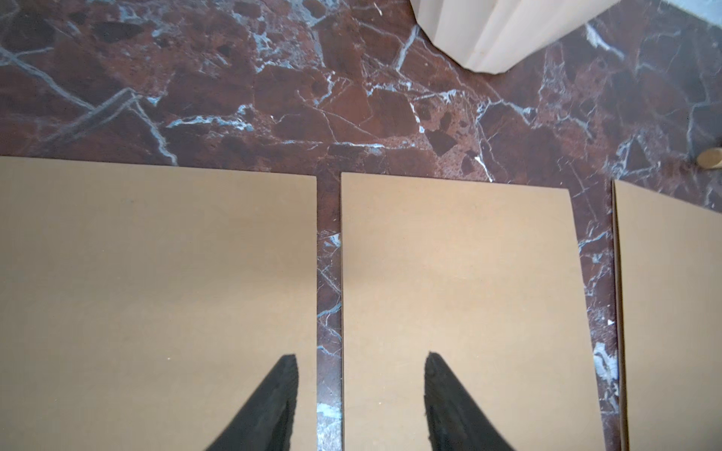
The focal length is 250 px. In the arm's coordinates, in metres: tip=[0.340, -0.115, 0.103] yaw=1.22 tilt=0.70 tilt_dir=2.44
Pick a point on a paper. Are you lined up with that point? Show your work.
Paper: at (462, 268)
Spot straight below the gripper: (325, 322)
Error right in the image ≈ 0.117 m
Error up in the image ≈ 0.036 m
Image right, in the arm's axes = (cos(yaw), sin(yaw)) = (cos(1.22), sin(1.22)) = (0.344, 0.939)
Image up, in the arm's axes = (-sin(yaw), cos(yaw)) = (-0.939, 0.344)
Move = error right · image right + error up · image up = 0.117 · (0.344, 0.939) + 0.036 · (-0.939, 0.344) = (0.006, 0.122) m
New position = tip + move = (0.340, -0.115) + (0.006, 0.122) = (0.346, 0.007) m
Distance to move = √(0.006² + 0.122²) = 0.122 m
Lined up (within 0.02 m)? 0.122 ≥ 0.02, so no
